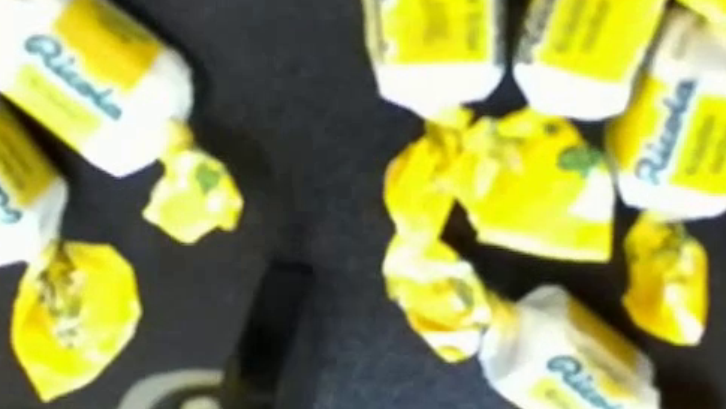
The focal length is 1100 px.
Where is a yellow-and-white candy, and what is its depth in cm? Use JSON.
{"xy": [68, 53], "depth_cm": 13.4}
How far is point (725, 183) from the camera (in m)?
0.130
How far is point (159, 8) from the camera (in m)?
0.145
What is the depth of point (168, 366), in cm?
16.9
